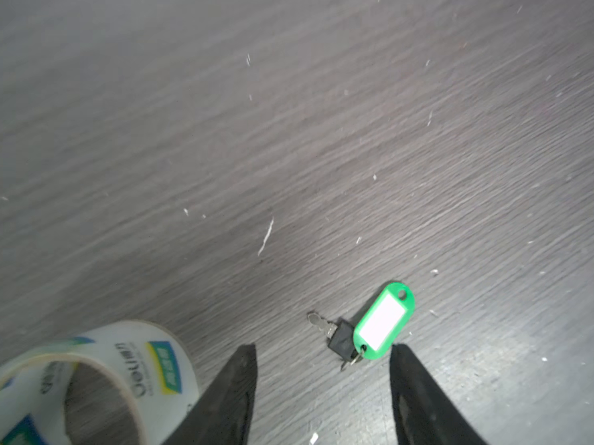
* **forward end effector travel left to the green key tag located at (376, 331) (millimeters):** 56
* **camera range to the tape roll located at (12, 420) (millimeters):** 132
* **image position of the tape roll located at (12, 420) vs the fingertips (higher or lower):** lower
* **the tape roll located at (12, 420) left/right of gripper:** left
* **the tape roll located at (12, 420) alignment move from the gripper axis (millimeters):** 150 to the left, 59 down
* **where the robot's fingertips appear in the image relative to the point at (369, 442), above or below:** above
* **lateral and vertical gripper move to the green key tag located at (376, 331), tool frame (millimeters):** 36 to the right, 51 down
